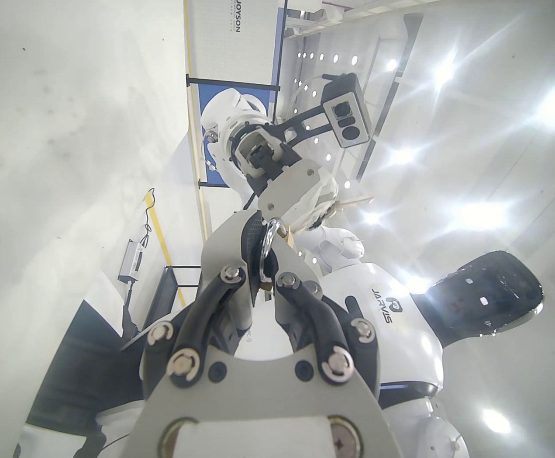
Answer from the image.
**Question:** Could you estimate how far the spot at pixel <321, 178> is from the camera? (in feet)
**Answer:** 0.5

**Question:** How far off is the spot at pixel <466, 373> from whoever took this picture? (in feet)
**Answer:** 10.4

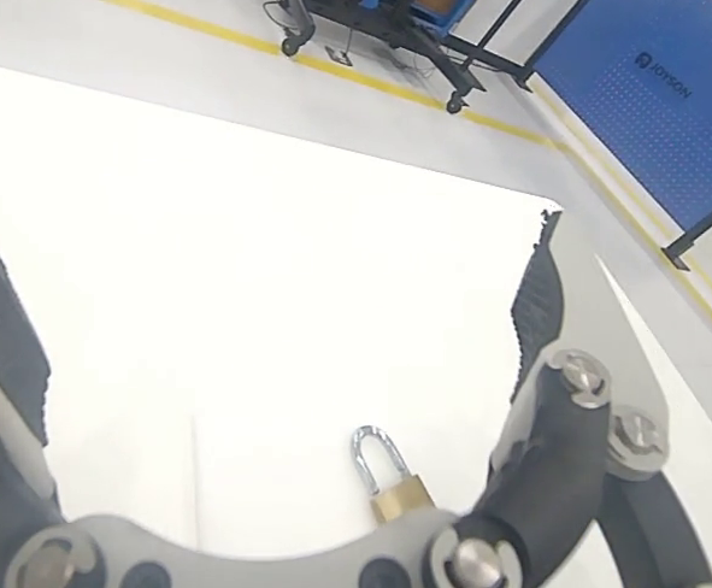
**Question:** Could you estimate how far the spot at pixel <205, 23> is from the camera? (in feet)
**Answer:** 7.0

**Question:** How far off is the spot at pixel <506, 552> from whoever took this picture? (in feet)
**Answer:** 0.2

